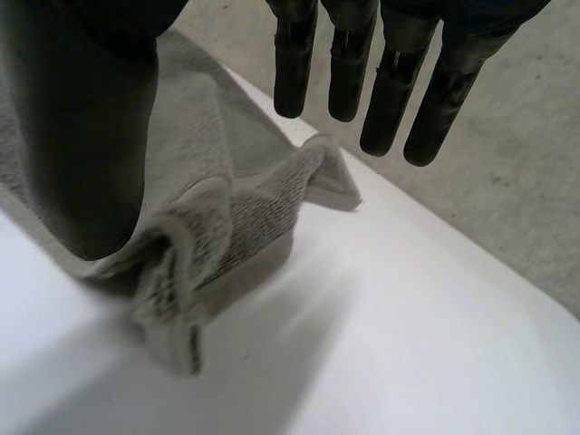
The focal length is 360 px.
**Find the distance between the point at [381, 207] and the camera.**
approximately 552 millimeters

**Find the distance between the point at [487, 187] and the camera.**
approximately 601 millimeters

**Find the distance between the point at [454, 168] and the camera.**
approximately 616 millimeters

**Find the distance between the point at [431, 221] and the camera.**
approximately 601 millimeters

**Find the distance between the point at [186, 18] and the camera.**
approximately 774 millimeters

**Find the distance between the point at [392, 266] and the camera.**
approximately 413 millimeters

